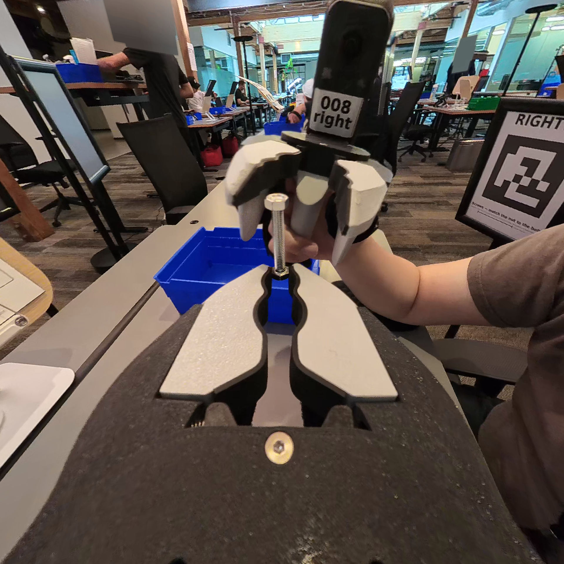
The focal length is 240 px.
Need the farther of pixel x=325, y=41 and pixel x=252, y=304 from the camera.
Answer:
Pixel x=325, y=41 lies farther out.
What distance separates pixel x=86, y=253 from the camera (cm)?
Answer:
212 cm from the camera.
Estimate the depth separation of pixel x=522, y=50 relative to pixel x=71, y=174. In cm, please.
Answer:
269 cm behind.
